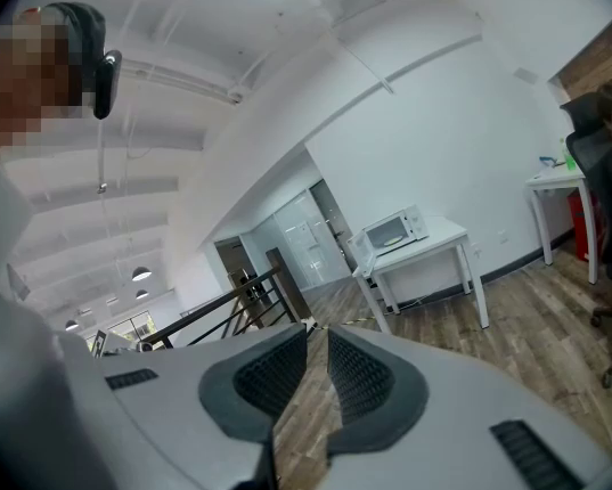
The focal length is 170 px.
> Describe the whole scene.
The view is a tilted, wide-angle look at a white-walled indoor space with a high ceiling and a wood-look floor. A white microwave sits on a white table near the wall, with another white table and a dark office chair to the right. A dark railing and hanging lamps are on the left, and the gripper's two dark fingers fill the bottom of the view.
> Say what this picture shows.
A gripper with dark textured fingers is in the foreground of a bright white room with a wood-look floor, a microwave on a white table and a dark railing.
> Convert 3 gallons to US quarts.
Three US gallons is 12 quarts.
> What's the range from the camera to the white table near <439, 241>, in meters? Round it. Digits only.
0.9
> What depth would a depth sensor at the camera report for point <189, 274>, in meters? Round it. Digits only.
4.9
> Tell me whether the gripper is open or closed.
The gripper is slightly open, with a narrow gap between its two fingers.
